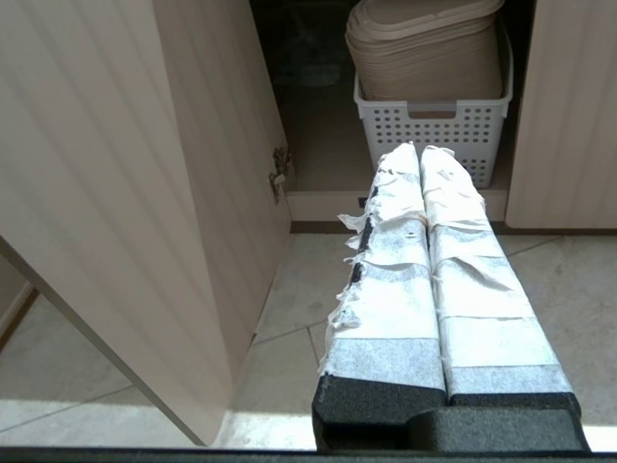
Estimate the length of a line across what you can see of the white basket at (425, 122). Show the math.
True span ~ 24.9 cm
Edges: (367, 139), (511, 98)
Span in the image = sqrt((511 - 367)**2 + (139 - 98)**2) = 150 px
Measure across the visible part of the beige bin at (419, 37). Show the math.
True span ~ 23.2 cm
Edges: (347, 39), (495, 35)
Span in the image = sqrt((495 - 347)**2 + (39 - 35)**2) = 148 px
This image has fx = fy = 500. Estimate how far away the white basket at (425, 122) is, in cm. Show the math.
Distance = focal length * true span / span in the image = 500 * 24.9 / 150 = 83.0 cm
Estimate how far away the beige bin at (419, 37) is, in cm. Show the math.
Distance = focal length * true span / span in the image = 500 * 23.2 / 148 = 78.4 cm
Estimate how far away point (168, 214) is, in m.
0.552
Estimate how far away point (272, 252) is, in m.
0.849
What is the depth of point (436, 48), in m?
0.763
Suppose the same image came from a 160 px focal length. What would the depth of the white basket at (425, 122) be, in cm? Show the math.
Distance = focal length * true span / span in the image = 160 * 24.9 / 150 = 26.6 cm
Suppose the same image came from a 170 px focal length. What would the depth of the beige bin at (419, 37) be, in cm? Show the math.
Distance = focal length * true span / span in the image = 170 * 23.2 / 148 = 26.6 cm
